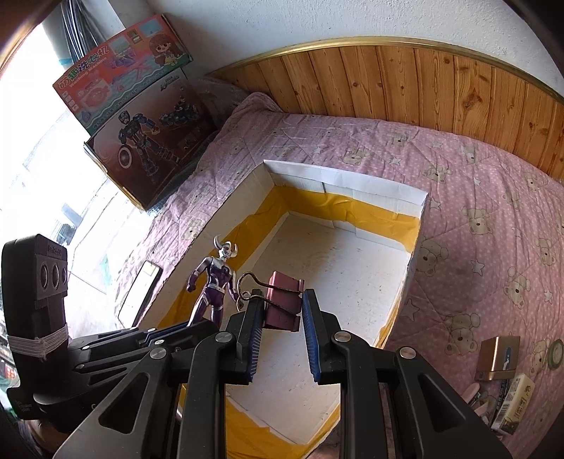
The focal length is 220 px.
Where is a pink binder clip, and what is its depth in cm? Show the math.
Pixel: (282, 300)
Edge pixels: (279, 330), (285, 274)
Span in pixels = sqrt((285 - 279)^2 + (330 - 274)^2) = 56 px
Actual span ≈ 3.2 cm
Distance from the camera = focal length * actual span / span in pixels = 220 * 3.2 / 56 = 12.6 cm
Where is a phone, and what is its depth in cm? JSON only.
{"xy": [140, 297], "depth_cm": 40.7}
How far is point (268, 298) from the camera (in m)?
0.12
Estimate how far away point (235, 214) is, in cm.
28.7
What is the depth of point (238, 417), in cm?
18.9
